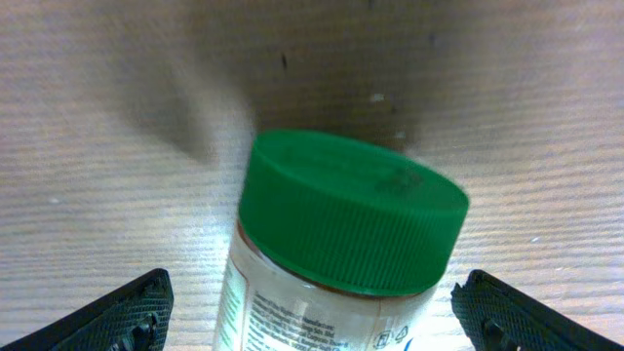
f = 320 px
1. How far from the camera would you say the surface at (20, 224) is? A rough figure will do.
Approximately 6 in.
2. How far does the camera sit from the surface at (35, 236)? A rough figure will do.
Approximately 6 in.
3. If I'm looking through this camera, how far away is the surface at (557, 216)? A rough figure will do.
Approximately 5 in.
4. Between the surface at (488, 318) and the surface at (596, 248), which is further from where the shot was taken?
The surface at (596, 248).
